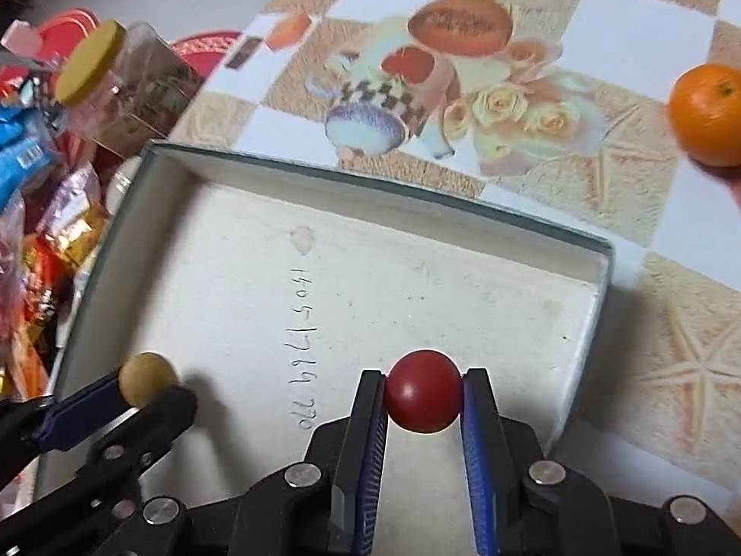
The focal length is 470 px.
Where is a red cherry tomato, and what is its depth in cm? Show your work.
Position in the image: (425, 381)
Opposite edges: (419, 431), (428, 350)
Span in the image = sqrt((428 - 419)^2 + (431 - 350)^2) = 81 px
Physical span: about 2.0 cm
Depth = focal length * physical span / span in the image = 470 * 2.0 / 81 = 11.6 cm
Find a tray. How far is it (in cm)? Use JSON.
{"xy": [226, 254], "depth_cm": 19.9}
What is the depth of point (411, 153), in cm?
19.1
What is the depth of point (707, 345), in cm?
13.6
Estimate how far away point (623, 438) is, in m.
0.136
